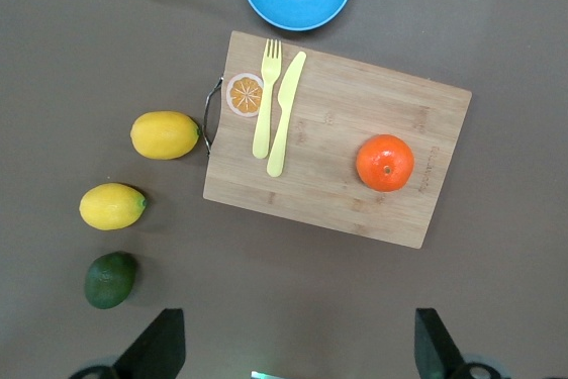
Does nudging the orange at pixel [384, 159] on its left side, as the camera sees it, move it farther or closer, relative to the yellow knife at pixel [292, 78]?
farther
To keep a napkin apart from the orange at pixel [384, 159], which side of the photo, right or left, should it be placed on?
left
